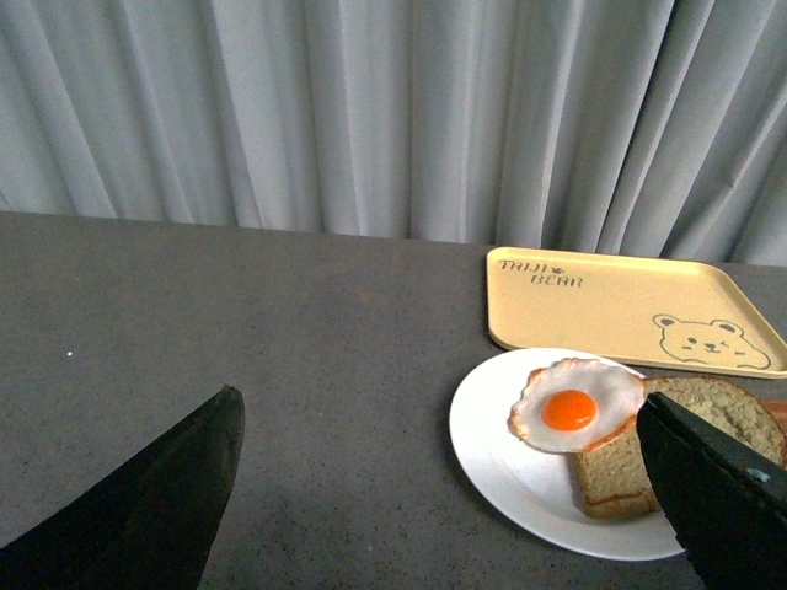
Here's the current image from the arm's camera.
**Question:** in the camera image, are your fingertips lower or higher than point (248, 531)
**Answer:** Higher.

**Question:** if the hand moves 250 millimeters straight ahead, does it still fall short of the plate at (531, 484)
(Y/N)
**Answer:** N.

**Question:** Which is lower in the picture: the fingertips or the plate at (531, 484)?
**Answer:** The plate at (531, 484).

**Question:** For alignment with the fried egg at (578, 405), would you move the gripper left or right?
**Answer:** right

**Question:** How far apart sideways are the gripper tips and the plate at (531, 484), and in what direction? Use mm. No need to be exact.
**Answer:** right 93

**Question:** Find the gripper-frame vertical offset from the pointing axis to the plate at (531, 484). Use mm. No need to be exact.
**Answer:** down 226

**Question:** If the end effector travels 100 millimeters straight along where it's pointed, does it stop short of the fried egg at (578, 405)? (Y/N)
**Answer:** Y.

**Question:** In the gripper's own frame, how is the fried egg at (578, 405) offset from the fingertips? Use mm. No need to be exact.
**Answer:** right 140, down 197 and forward 220

